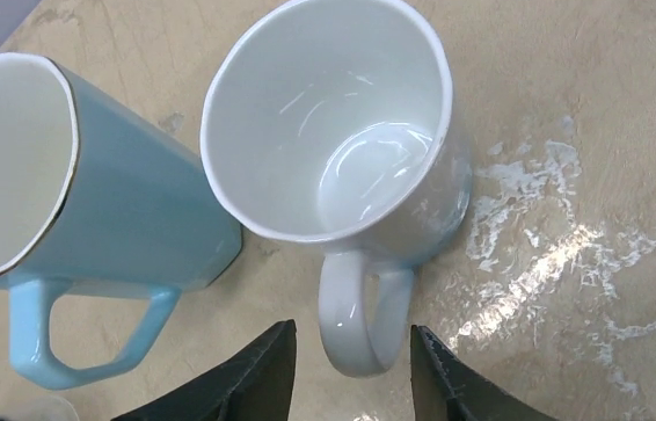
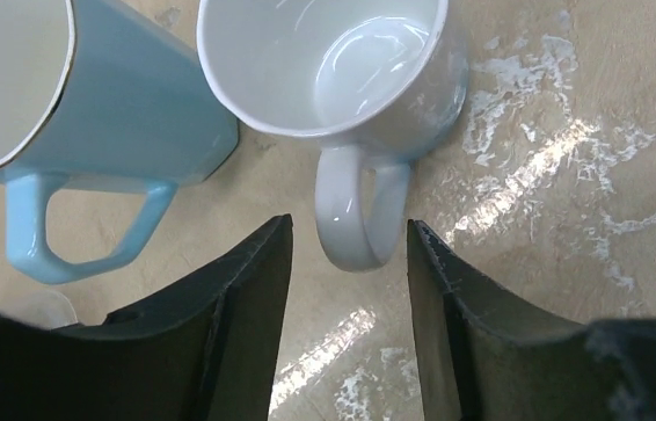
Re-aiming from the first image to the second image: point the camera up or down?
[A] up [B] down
[B] down

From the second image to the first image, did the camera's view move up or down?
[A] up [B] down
[A] up

